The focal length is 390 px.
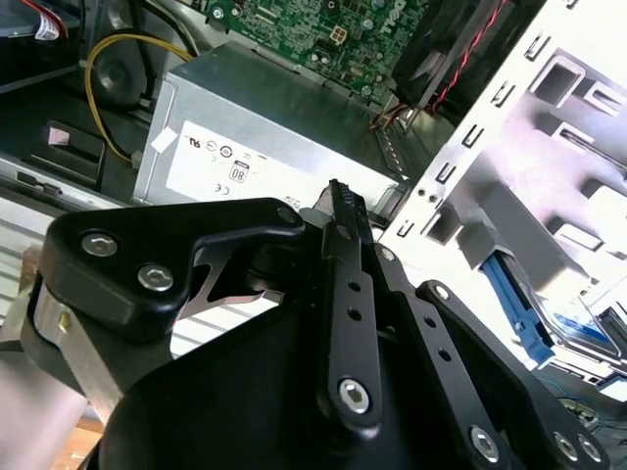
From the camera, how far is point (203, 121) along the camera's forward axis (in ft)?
0.66

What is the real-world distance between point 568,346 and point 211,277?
30.0 cm

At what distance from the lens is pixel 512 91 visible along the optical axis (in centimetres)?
17.3

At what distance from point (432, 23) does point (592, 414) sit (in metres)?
2.33

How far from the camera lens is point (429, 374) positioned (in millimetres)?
76

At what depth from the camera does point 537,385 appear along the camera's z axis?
0.09m

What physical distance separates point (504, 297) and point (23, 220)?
0.36 m

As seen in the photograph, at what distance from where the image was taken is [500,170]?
1.216 feet

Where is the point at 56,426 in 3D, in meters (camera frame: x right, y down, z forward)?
(-0.260, 0.197, 0.390)

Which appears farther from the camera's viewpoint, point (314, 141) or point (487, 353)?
point (314, 141)

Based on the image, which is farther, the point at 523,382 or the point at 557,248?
the point at 557,248

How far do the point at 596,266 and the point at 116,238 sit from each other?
50.7cm

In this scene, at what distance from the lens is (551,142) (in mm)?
354

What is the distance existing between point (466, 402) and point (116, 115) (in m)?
0.36

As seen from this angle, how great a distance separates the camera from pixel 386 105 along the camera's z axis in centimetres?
30.2

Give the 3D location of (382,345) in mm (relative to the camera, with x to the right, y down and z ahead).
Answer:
(16, 26, 90)

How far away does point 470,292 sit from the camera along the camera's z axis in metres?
0.46

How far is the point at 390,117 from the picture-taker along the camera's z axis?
25.1 cm

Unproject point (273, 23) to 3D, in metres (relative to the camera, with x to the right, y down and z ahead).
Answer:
(-0.030, -0.163, 0.301)

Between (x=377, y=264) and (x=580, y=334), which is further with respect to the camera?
(x=580, y=334)

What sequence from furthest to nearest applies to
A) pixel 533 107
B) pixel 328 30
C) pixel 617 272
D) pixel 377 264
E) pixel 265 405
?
1. pixel 617 272
2. pixel 533 107
3. pixel 328 30
4. pixel 377 264
5. pixel 265 405

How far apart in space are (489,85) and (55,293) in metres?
0.18

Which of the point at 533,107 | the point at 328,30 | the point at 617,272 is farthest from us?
the point at 617,272
